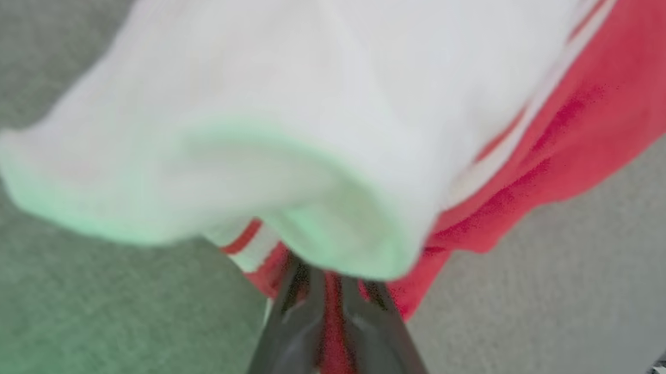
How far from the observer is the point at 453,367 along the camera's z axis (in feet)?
0.412

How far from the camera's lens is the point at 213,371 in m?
0.096

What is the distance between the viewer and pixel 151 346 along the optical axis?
91 millimetres

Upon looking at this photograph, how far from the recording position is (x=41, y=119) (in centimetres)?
8.0

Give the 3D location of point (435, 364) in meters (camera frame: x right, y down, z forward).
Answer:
(0.030, 0.052, 0.123)

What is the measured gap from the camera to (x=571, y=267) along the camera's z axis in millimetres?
137

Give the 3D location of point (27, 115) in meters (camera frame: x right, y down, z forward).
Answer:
(-0.059, -0.014, 0.080)

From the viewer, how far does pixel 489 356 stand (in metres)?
0.130

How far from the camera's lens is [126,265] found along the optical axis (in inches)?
3.46

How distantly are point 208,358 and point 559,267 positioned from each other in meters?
0.109

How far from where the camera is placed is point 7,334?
0.082 meters

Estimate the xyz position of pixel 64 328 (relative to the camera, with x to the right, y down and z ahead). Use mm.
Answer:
(-55, 29, 85)

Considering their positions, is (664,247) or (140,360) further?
(664,247)

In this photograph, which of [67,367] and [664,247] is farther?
[664,247]

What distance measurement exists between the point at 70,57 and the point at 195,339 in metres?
0.064

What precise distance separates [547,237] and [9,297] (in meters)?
0.141

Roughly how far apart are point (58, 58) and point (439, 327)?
0.114 metres

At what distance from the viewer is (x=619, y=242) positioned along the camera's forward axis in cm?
14.3

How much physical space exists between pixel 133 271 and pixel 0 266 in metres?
0.024
